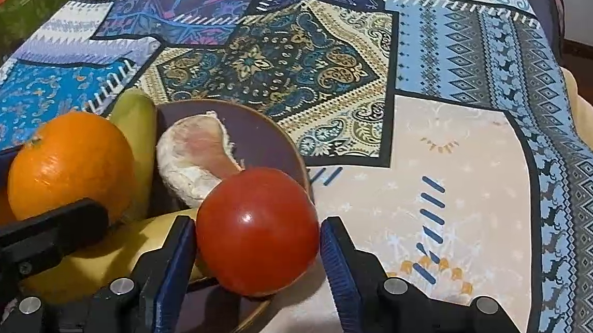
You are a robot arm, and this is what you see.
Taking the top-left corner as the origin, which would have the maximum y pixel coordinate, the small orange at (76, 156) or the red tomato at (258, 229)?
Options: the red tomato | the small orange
the red tomato

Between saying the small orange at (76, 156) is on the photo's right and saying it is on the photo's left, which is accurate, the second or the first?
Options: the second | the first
the second

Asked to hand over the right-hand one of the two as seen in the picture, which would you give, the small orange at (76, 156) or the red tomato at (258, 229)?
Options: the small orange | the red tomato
the red tomato

